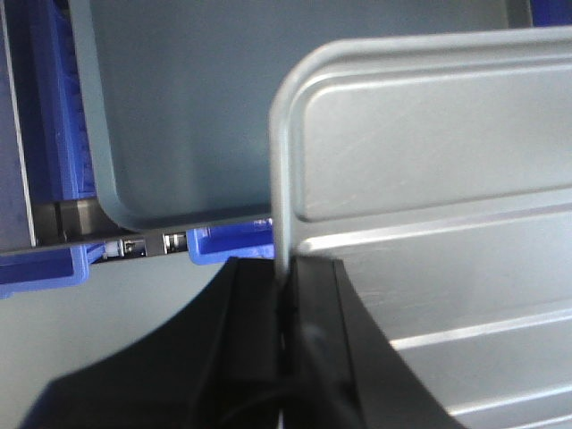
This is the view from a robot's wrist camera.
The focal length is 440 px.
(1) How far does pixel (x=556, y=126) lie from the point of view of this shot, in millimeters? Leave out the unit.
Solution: 143
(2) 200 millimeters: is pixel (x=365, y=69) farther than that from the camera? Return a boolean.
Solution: False
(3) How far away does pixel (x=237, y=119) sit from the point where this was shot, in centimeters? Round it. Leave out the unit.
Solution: 32
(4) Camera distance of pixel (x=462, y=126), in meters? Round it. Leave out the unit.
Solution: 0.14
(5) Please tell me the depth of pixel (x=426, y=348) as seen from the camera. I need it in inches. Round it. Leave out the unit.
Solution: 6
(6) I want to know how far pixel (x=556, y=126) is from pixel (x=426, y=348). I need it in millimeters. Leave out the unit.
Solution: 86
